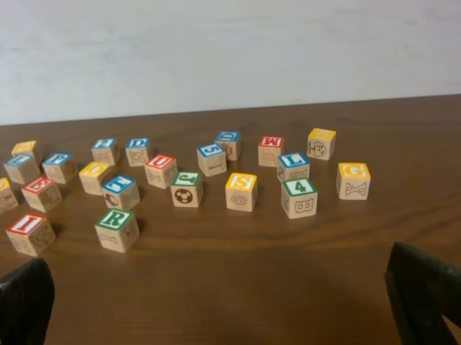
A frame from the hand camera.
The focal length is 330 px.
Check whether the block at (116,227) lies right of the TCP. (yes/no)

No.

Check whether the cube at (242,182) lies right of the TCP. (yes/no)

Yes.

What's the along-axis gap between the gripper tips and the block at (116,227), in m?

0.192 m.

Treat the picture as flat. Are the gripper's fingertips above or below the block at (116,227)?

Below.

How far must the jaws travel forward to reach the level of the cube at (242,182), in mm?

249 mm.

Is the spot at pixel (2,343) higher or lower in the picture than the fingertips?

Lower.

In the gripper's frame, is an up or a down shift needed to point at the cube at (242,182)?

Down.

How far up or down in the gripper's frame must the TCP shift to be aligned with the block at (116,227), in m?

0.121 m down.

